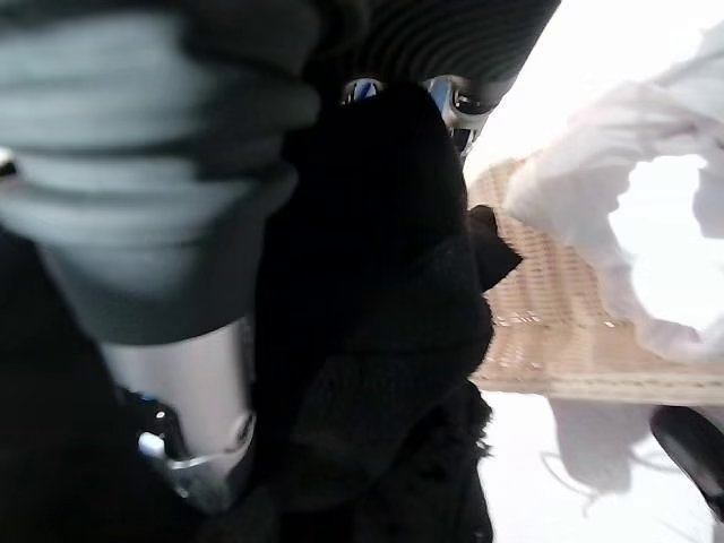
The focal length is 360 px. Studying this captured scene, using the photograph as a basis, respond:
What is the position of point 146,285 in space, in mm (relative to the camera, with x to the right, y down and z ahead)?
(-35, -1, 62)

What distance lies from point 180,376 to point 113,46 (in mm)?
56

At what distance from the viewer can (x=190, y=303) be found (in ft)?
0.215

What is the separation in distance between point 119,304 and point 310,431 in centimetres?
4.9

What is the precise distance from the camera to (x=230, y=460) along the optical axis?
0.275 ft

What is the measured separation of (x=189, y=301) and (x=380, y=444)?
55mm

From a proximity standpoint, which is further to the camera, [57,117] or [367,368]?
[367,368]

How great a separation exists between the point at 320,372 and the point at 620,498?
27.06 inches

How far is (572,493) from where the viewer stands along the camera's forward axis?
571mm

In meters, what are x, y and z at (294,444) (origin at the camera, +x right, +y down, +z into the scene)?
(-0.012, 0.038, 0.088)

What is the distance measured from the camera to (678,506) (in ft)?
1.615

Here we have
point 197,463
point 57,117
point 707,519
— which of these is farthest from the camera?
point 707,519

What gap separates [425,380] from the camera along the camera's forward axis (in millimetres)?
86

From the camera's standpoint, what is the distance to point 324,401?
84 mm

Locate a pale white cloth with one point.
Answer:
[634, 225]

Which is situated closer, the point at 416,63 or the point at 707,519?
the point at 416,63

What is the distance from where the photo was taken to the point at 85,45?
44mm

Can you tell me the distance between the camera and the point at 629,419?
52.9 centimetres
